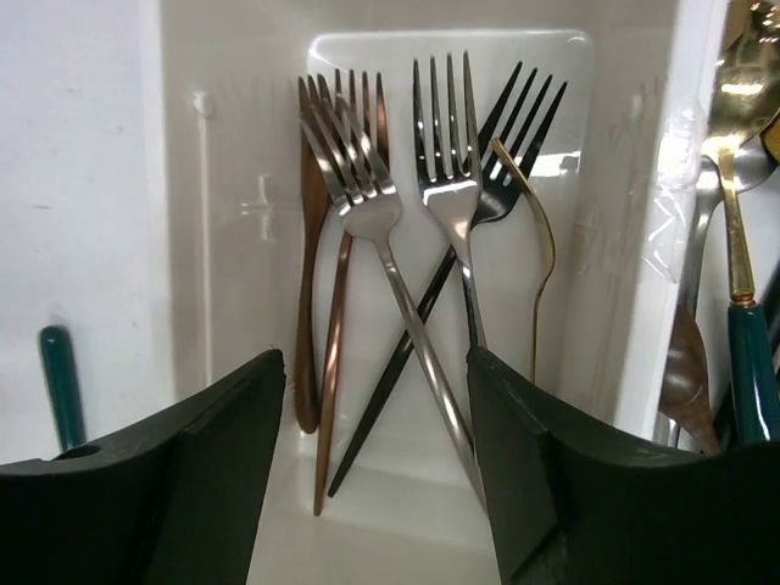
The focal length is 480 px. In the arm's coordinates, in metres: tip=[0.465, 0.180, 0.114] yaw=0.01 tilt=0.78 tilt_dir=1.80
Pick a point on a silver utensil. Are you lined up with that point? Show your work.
Silver utensil: pixel (451, 191)
Spot straight below the gripper: (412, 322)
Error right in the picture ~ 0.018 m
Error up in the picture ~ 0.056 m
Picture right, in the arm's axes = (cos(yaw), sin(yaw)) = (cos(0.01), sin(0.01)) = (1.000, 0.010)
Picture up, in the arm's axes = (-sin(yaw), cos(yaw)) = (-0.010, 1.000)
Move = error right * picture right + error up * picture up = 0.018 * (1.000, 0.010) + 0.056 * (-0.010, 1.000) = (0.017, 0.056) m
New position = tip + move = (0.465, 0.180) + (0.017, 0.056) = (0.482, 0.236) m
Length of the move = sqrt(0.017**2 + 0.056**2) = 0.059 m
Lined up (within 0.02 m)? 0.059 >= 0.02, so no
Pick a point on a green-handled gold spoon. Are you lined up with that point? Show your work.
Green-handled gold spoon: pixel (746, 100)
Spot straight below the gripper: (412, 322)
Error right in the picture ~ 0.109 m
Error up in the picture ~ 0.077 m
Picture right, in the arm's axes = (cos(yaw), sin(yaw)) = (cos(0.01), sin(0.01)) = (1.000, 0.010)
Picture up, in the arm's axes = (-sin(yaw), cos(yaw)) = (-0.010, 1.000)
Move = error right * picture right + error up * picture up = 0.109 * (1.000, 0.010) + 0.077 * (-0.010, 1.000) = (0.108, 0.078) m
New position = tip + move = (0.465, 0.180) + (0.108, 0.078) = (0.573, 0.258) m
Length of the move = sqrt(0.108**2 + 0.078**2) = 0.133 m
Lined up (within 0.02 m)? 0.133 >= 0.02, so no
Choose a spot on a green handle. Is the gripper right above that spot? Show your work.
Green handle: pixel (757, 401)
Spot straight below the gripper: (412, 322)
Error right in the picture ~ 0.134 m
Error up in the picture ~ -0.025 m
Picture right, in the arm's axes = (cos(yaw), sin(yaw)) = (cos(0.01), sin(0.01)) = (1.000, 0.010)
Picture up, in the arm's axes = (-sin(yaw), cos(yaw)) = (-0.010, 1.000)
Move = error right * picture right + error up * picture up = 0.134 * (1.000, 0.010) + (-0.025) * (-0.010, 1.000) = (0.134, -0.024) m
New position = tip + move = (0.465, 0.180) + (0.134, -0.024) = (0.599, 0.156) m
Length of the move = sqrt(0.134**2 + (-0.024)**2) = 0.136 m
Lined up (within 0.02 m)? 0.136 >= 0.02, so no
